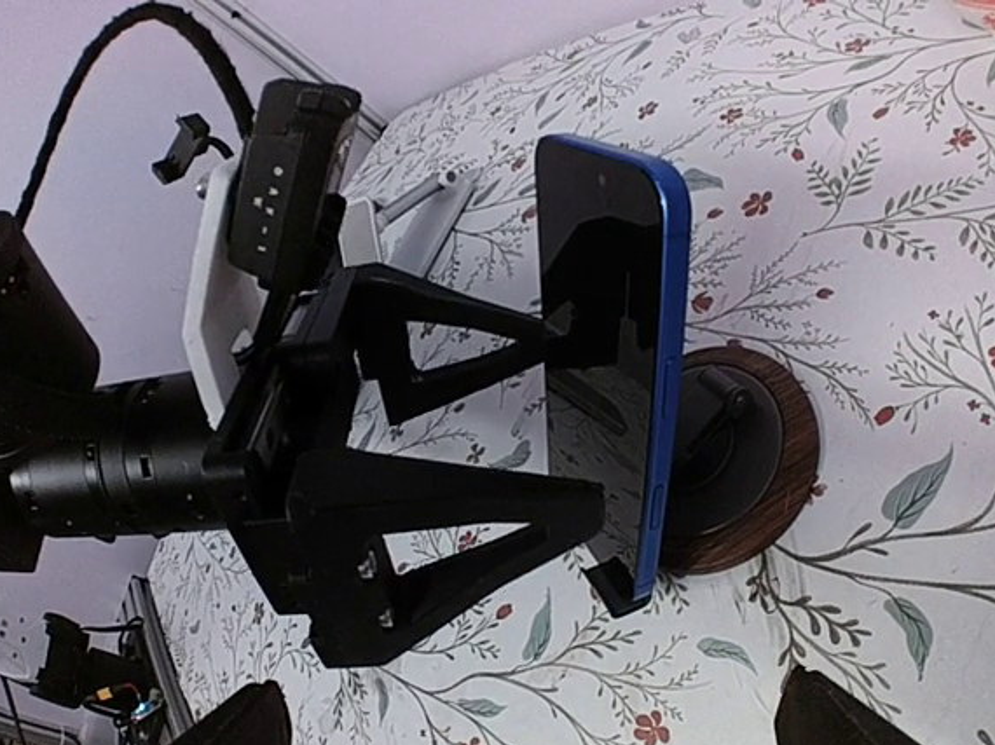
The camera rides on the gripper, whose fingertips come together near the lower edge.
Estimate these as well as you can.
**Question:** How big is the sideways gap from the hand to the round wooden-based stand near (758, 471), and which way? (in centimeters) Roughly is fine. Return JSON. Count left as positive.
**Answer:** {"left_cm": -8}

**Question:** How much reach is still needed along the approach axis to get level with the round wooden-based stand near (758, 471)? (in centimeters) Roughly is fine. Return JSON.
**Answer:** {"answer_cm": 11}

